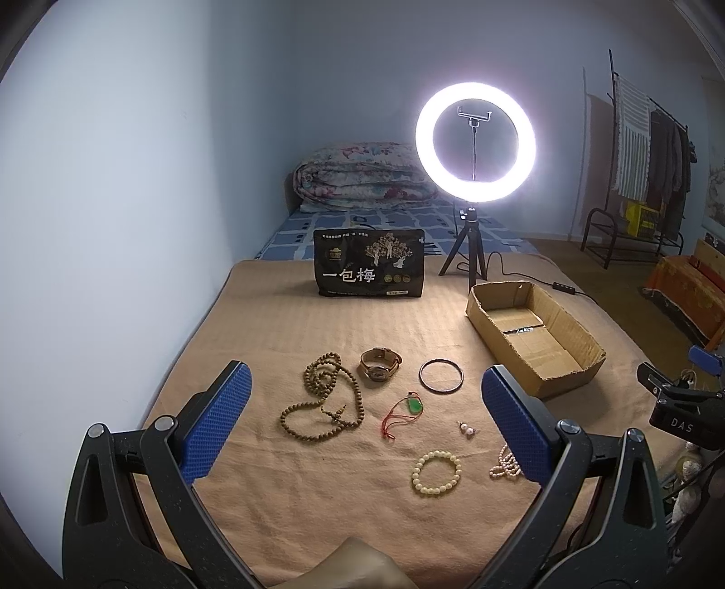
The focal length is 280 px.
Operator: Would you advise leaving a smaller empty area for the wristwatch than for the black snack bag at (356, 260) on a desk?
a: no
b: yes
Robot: b
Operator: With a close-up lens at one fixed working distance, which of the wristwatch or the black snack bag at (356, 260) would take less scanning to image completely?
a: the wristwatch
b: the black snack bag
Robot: a
